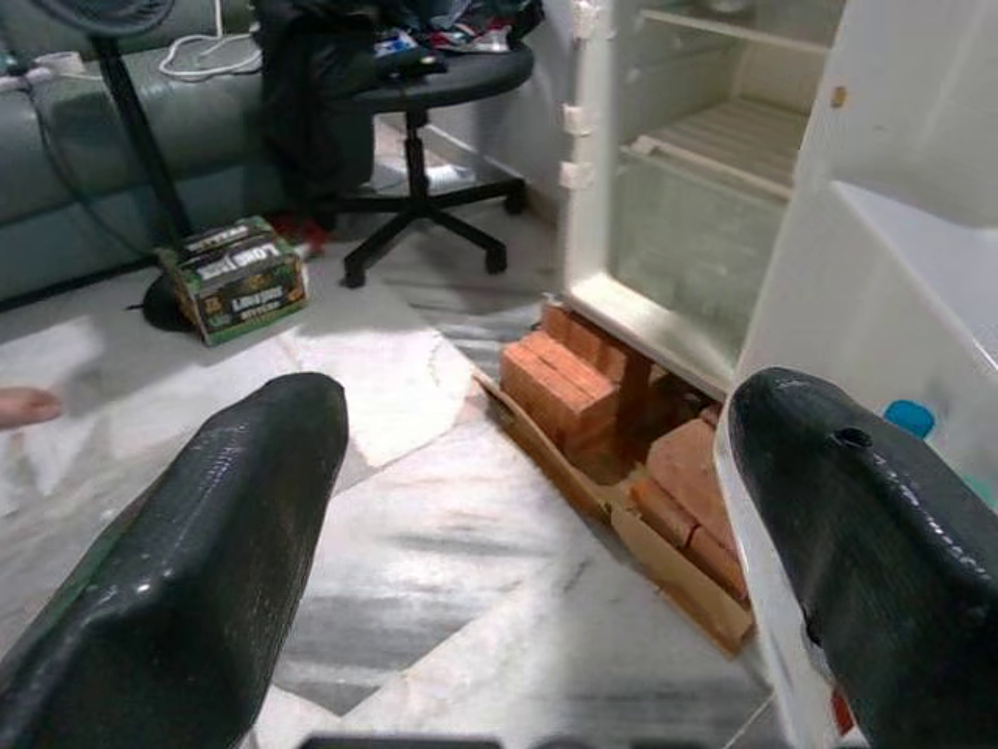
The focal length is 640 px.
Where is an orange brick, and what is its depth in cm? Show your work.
Location: (671, 521)
Edges: (633, 484), (689, 539)
Apparent size = sqrt((689 - 633)^2 + (539 - 484)^2) = 78 px
True size: about 10.6 cm
Depth = focal length * true size / apparent size = 640 * 10.6 / 78 = 87.0 cm
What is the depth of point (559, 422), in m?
1.026
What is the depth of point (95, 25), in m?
1.030
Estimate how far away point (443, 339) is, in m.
1.325
